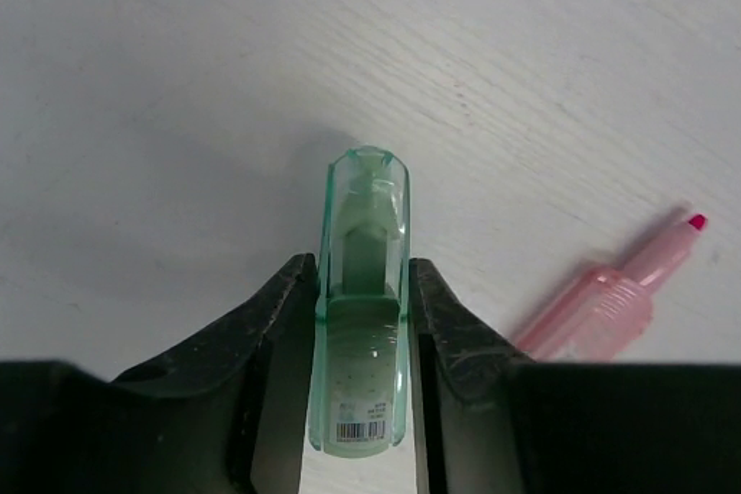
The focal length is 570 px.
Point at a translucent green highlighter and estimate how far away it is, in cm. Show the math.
Position in the image: (357, 406)
Endpoints: (354, 457), (373, 147)
Size in pixels = sqrt((373 - 354)^2 + (457 - 147)^2) = 311 px
Real size ≈ 8.5 cm
Distance = focal length * real size / size in pixels = 570 * 8.5 / 311 = 15.6 cm
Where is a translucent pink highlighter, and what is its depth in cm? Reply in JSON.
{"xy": [603, 310], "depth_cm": 17.8}
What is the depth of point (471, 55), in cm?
15.6
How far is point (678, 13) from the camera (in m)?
0.16
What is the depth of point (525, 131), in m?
0.17
